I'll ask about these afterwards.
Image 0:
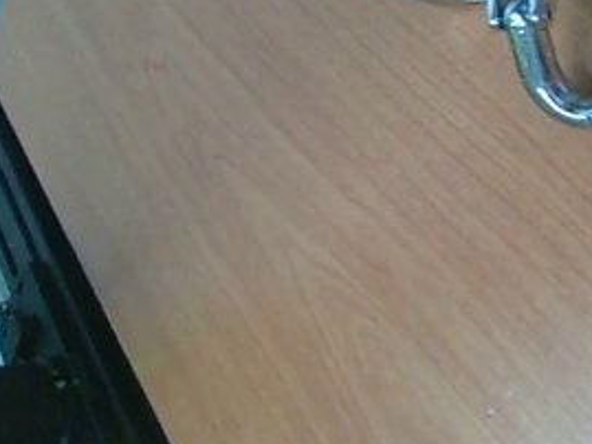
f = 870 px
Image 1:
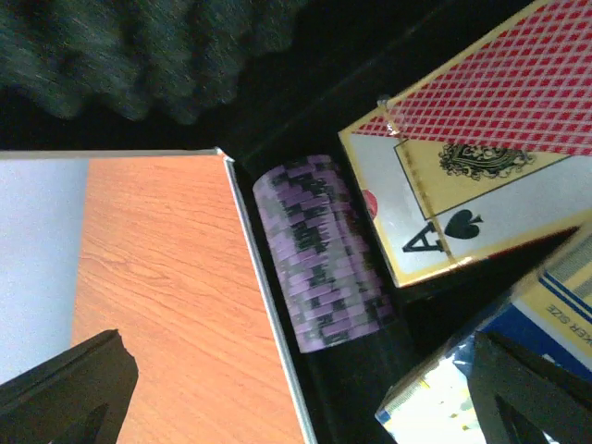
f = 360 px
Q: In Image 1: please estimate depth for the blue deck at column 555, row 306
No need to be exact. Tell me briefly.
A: Close to 8 cm.
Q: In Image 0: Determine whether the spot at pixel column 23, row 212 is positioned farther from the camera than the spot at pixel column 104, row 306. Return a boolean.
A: True
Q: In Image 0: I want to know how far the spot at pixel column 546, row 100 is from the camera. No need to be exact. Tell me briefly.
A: I'd estimate 23 cm.
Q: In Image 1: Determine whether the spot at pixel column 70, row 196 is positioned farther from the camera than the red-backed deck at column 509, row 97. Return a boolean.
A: True
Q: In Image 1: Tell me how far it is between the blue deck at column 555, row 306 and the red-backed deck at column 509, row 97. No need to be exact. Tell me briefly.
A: Close to 6 cm.
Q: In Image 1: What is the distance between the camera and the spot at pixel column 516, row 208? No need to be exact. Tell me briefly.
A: That's 11 cm.
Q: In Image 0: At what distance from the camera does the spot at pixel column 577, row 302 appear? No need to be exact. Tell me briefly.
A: About 24 cm from the camera.
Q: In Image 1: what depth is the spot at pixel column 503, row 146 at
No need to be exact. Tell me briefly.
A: Its depth is about 11 cm.
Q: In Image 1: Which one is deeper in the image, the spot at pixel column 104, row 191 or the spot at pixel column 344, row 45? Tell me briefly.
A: The spot at pixel column 104, row 191 is deeper.
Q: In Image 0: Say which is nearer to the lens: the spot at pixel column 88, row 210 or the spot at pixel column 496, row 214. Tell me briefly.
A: I'd say the spot at pixel column 496, row 214.
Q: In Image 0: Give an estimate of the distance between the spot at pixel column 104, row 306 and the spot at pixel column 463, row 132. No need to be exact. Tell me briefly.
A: 26 cm or so.
